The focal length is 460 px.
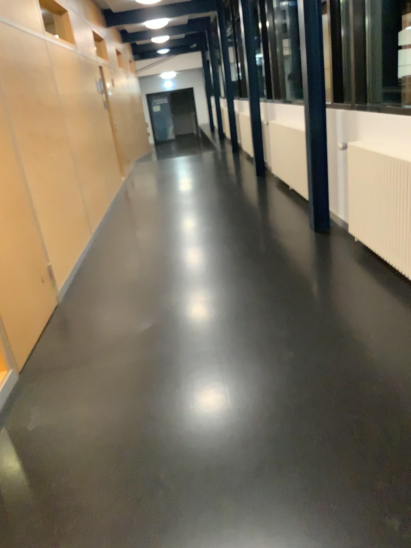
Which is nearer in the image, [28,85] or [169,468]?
[169,468]

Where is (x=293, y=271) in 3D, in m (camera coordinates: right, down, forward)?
(0.69, 0.03, 3.55)

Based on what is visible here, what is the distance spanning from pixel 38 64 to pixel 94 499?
147 inches

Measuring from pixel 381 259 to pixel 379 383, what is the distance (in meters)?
1.52

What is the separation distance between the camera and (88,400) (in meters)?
2.34

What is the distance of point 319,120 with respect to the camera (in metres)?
4.04

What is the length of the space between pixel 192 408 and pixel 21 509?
81 cm

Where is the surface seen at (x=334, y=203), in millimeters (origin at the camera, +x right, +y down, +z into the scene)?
(1237, -618, 4383)

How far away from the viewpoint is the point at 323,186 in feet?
13.8

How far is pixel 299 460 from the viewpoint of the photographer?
5.87 ft

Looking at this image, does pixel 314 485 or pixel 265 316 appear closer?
pixel 314 485

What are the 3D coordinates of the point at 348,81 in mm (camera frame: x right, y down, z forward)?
(1159, -1498, 3680)

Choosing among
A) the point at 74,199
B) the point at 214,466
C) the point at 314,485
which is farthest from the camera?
the point at 74,199

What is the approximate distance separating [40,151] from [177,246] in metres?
1.49

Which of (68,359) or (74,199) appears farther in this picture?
(74,199)

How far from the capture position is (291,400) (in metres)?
2.13

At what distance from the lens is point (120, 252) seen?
4.56 meters

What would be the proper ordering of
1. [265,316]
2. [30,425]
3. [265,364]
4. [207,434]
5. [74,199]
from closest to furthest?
[207,434] < [30,425] < [265,364] < [265,316] < [74,199]

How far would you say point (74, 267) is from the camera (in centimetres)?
430

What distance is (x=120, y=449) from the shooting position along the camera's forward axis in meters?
1.98

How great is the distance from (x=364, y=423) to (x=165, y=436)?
85cm

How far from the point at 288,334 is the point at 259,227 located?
7.09 feet

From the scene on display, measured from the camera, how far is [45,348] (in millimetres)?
2918
